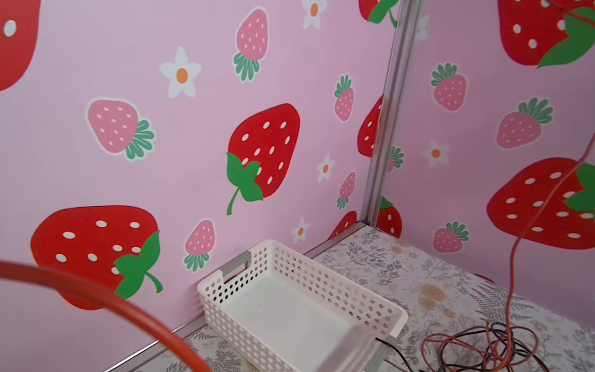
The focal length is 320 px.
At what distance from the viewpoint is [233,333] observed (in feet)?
1.616

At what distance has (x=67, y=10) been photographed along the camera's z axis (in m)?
0.316

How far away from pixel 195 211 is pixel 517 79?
0.629 metres

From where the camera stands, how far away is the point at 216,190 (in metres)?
0.544

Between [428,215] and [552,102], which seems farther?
[428,215]

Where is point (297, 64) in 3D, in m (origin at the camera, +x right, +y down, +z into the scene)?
(-0.007, -0.201, 0.601)

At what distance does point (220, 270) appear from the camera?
1.873 ft

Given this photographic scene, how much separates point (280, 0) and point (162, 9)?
204 millimetres

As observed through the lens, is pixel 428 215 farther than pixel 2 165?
Yes

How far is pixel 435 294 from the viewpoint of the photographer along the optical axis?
70.2cm

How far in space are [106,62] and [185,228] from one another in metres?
0.263

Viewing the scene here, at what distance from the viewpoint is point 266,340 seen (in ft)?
1.787

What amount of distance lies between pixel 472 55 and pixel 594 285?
461 mm

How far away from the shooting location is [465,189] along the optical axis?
0.807m

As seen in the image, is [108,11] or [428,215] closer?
[108,11]

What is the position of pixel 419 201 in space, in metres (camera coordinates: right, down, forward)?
(0.295, 0.043, 0.885)

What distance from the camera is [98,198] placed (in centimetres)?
38.8
